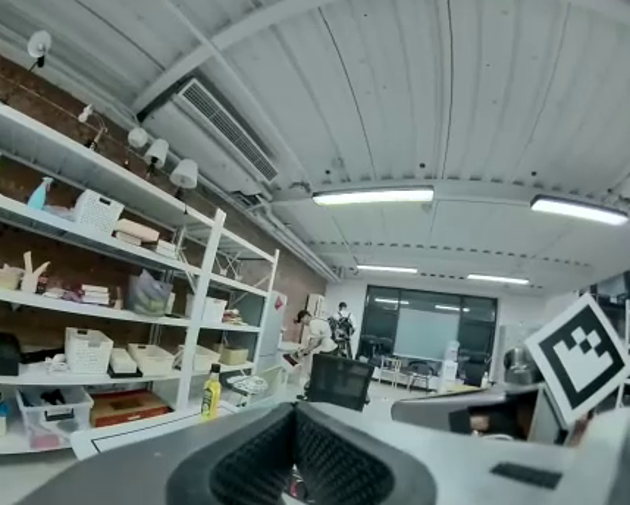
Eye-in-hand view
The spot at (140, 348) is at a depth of 1.31 meters.
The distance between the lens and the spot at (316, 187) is 2.91 meters.
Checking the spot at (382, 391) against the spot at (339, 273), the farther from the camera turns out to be the spot at (339, 273).
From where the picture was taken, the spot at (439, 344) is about 5.02 meters away.
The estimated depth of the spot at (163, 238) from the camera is 1.92 meters.
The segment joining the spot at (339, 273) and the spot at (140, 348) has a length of 5.28 meters.
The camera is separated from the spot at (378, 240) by 4.16 meters.
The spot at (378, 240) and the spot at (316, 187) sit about 1.80 meters from each other.
